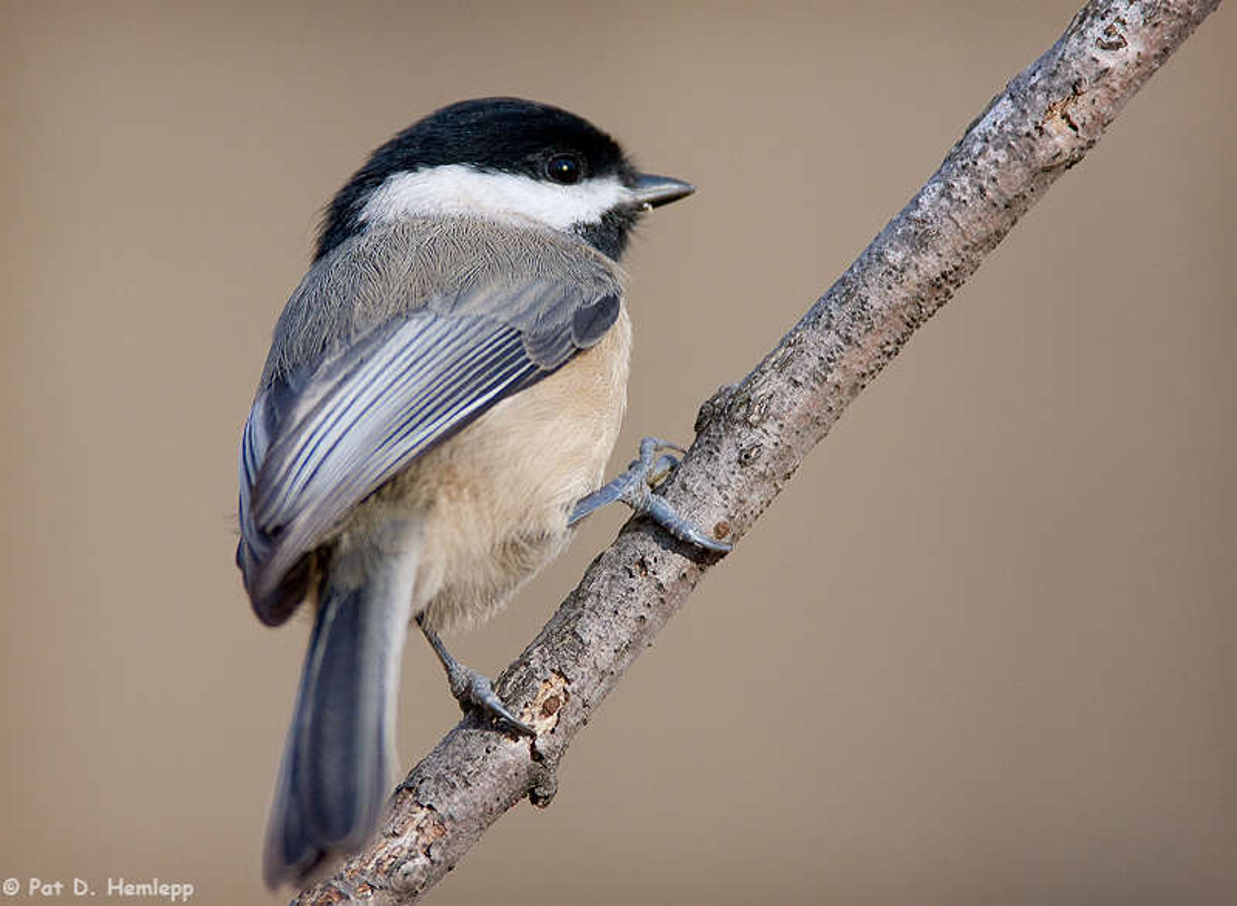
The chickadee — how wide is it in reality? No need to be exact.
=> around 6 centimetres
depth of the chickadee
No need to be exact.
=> around 19 centimetres
